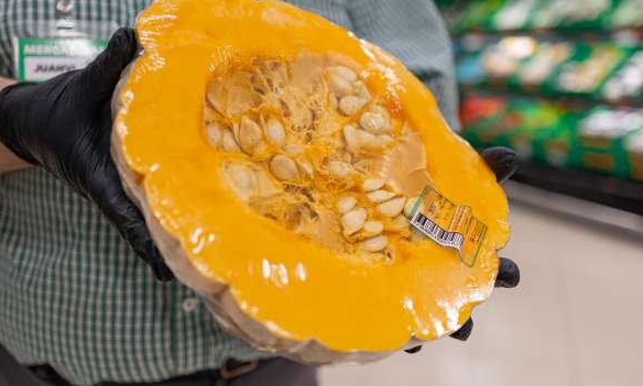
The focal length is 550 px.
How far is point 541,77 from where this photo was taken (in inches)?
188

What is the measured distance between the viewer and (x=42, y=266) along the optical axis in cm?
84

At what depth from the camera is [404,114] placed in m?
0.75

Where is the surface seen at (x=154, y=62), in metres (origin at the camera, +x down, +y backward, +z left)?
(-0.14, -0.58, 0.17)

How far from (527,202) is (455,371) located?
2669 millimetres

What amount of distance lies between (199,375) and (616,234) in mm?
3760

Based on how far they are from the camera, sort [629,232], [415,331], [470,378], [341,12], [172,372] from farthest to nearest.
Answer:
[629,232] → [470,378] → [341,12] → [172,372] → [415,331]

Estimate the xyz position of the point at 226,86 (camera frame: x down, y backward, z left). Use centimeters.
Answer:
(-13, -65, 11)

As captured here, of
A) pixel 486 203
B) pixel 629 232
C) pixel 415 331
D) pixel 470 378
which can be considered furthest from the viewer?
pixel 629 232

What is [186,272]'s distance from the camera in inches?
20.2

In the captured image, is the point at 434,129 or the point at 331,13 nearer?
the point at 434,129

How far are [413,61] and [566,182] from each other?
381cm

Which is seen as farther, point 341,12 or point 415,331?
point 341,12

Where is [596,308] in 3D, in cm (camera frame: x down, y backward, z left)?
(59, -278, -141)

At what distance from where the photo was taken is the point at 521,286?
311cm

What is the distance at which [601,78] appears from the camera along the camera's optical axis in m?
4.26

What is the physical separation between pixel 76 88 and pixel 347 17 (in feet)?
1.91

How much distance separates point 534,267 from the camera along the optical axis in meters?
3.36

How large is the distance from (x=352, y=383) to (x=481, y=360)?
0.60 metres

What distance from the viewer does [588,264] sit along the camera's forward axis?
3403mm

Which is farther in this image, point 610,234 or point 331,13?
point 610,234

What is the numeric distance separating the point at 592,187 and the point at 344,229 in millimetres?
4118

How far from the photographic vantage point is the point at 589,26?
439cm
